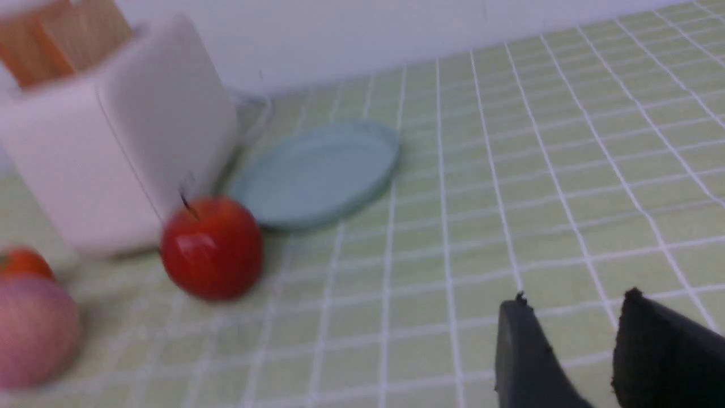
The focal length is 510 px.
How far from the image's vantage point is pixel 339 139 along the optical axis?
1.936 feet

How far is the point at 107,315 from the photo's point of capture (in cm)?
46.1

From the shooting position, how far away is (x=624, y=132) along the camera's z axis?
0.449 meters

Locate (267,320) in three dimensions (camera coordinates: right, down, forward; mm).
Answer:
(-80, 81, 389)

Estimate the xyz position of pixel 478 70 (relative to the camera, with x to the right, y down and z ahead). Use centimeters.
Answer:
(13.6, -18.4, 66.4)

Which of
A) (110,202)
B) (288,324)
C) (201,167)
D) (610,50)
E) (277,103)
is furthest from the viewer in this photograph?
(277,103)

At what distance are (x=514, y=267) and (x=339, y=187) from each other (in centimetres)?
21.0

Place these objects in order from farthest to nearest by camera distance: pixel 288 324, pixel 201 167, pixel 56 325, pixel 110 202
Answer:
1. pixel 201 167
2. pixel 110 202
3. pixel 56 325
4. pixel 288 324

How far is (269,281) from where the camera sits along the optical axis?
426 mm

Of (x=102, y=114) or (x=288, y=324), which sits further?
(x=102, y=114)

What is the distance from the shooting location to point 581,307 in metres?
0.309

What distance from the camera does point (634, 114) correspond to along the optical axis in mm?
468

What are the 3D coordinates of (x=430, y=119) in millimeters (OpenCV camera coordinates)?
(64, -107, 584)

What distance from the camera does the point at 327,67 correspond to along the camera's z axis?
2.538 ft

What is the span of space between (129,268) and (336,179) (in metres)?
0.223

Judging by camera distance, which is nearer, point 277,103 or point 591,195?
point 591,195

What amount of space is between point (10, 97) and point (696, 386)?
0.546m

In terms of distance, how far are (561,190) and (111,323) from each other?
0.395 metres

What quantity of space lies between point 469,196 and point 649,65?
0.880 ft

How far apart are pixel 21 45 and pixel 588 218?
1.573 feet

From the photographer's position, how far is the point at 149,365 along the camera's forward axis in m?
0.391

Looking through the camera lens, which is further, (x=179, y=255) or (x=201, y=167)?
(x=201, y=167)

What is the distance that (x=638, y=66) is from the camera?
21.50 inches
